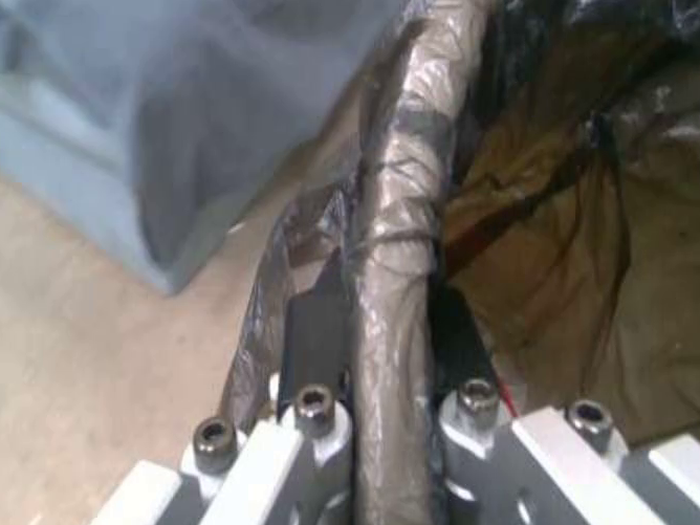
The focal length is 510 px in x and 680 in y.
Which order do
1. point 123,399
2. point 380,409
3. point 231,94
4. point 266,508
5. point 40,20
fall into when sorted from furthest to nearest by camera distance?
point 123,399 → point 231,94 → point 40,20 → point 380,409 → point 266,508

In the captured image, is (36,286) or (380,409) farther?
(36,286)

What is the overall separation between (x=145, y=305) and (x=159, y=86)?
11.82 inches

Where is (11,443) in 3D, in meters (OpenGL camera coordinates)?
(-0.405, -0.163, -0.583)

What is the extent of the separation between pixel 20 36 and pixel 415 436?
20.64 inches

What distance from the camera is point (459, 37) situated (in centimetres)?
13.3

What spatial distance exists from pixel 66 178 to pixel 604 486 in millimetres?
692

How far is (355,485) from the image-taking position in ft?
0.33

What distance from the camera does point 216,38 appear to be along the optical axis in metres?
0.49

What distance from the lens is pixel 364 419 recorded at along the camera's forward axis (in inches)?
3.98

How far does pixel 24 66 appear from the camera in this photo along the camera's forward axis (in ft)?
1.62

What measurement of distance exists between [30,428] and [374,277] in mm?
643

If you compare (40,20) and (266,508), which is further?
(40,20)

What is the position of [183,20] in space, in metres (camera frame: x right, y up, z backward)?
(-0.157, 0.170, -0.470)

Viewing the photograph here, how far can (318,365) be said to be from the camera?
0.11 m

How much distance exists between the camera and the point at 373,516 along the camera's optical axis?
9.6 cm

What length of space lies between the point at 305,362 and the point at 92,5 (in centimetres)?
44.8

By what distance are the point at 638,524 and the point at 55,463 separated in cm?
65.0

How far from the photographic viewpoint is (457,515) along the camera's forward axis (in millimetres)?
100

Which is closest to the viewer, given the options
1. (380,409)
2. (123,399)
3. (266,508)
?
(266,508)

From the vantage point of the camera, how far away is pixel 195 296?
69.4 centimetres

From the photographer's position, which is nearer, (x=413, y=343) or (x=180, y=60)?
(x=413, y=343)

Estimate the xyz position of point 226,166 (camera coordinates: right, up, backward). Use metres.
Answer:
(-0.138, 0.080, -0.563)
